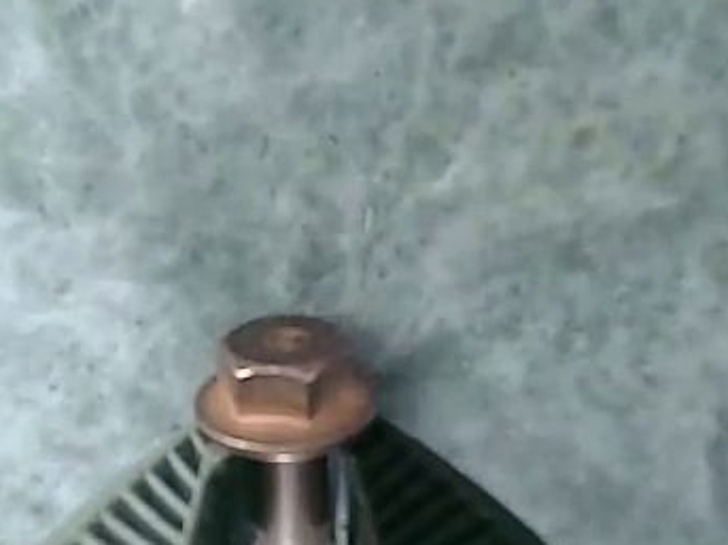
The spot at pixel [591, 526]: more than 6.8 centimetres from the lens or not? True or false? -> True
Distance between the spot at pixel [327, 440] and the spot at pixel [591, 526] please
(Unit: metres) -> Roughly 0.047 metres in a straight line.
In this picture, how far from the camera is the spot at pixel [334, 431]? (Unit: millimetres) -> Close to 110 millimetres.
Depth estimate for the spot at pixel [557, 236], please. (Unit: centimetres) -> About 12.2 centimetres from the camera.
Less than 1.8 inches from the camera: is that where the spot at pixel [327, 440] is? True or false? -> False
